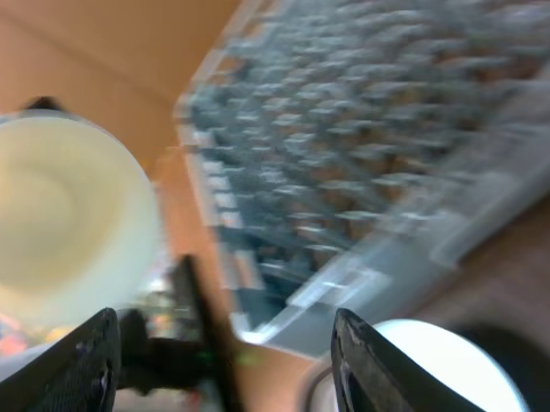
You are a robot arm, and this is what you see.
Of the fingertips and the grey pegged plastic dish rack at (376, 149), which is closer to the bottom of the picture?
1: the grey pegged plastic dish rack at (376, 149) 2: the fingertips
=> 2
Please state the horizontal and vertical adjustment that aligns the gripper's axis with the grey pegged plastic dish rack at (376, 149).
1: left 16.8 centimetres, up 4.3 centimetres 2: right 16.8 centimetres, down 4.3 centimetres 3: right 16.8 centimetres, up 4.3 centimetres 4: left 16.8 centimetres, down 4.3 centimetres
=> 2
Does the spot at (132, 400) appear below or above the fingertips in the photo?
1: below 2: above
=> 1
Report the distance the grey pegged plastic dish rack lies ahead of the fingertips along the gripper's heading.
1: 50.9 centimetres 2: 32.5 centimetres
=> 2
